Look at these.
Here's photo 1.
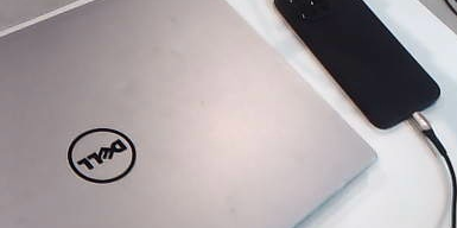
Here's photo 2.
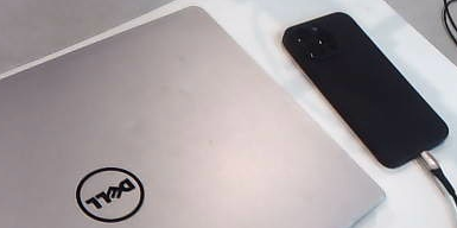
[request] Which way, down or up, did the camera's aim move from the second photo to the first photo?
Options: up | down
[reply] down
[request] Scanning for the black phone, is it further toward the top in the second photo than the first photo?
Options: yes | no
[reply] no
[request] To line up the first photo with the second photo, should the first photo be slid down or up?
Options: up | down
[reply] down
